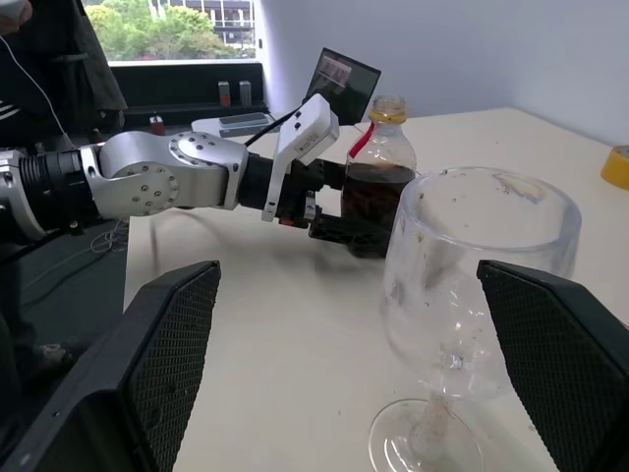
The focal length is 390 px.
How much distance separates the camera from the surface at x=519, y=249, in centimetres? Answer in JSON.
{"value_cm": 13.4}
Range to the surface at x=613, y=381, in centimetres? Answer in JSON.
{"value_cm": 6.1}
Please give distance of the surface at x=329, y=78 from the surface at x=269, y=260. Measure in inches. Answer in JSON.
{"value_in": 24.7}
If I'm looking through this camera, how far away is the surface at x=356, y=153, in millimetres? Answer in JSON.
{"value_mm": 338}
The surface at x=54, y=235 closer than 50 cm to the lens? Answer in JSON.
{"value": true}
